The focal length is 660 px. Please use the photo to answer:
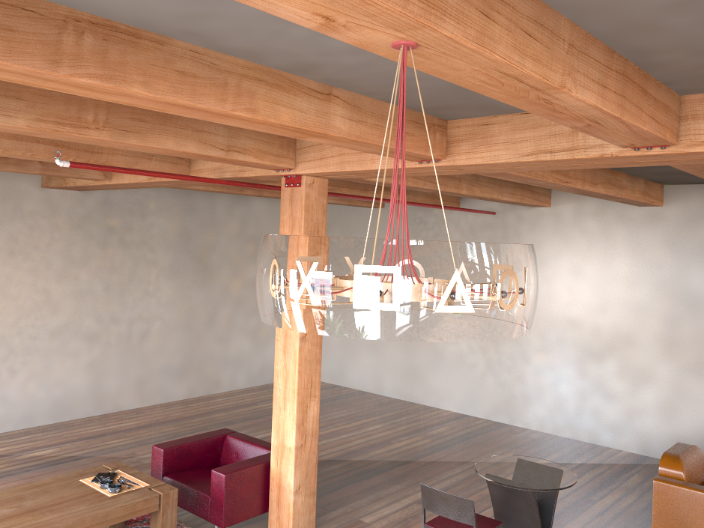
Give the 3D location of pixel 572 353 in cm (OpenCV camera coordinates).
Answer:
(298, 121, 901)

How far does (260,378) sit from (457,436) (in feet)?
13.0

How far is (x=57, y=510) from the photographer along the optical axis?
4.80 m

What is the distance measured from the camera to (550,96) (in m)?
2.52

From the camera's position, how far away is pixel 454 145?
4446 mm

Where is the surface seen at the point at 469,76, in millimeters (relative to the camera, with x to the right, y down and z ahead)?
(402, -644, 2248)

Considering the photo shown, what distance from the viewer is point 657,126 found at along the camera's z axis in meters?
3.24

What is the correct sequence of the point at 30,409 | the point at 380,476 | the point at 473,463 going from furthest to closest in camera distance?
1. the point at 30,409
2. the point at 473,463
3. the point at 380,476

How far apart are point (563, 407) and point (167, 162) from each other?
6.17 m

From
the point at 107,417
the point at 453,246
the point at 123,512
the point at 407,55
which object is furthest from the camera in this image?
the point at 107,417

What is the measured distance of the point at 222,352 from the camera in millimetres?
10893

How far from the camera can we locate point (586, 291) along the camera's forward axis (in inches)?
350

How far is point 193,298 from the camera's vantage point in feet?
34.1

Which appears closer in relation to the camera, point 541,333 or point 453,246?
point 453,246

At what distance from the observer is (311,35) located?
2.72 meters

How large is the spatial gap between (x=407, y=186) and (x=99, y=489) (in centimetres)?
386

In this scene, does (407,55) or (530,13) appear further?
(530,13)

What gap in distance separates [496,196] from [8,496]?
19.1 ft

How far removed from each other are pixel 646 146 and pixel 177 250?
7801mm

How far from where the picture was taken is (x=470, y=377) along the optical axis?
10.0 metres

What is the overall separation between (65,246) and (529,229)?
6.36 m

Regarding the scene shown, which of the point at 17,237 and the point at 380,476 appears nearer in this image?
the point at 380,476

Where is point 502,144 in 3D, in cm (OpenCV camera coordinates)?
(97, -77, 421)
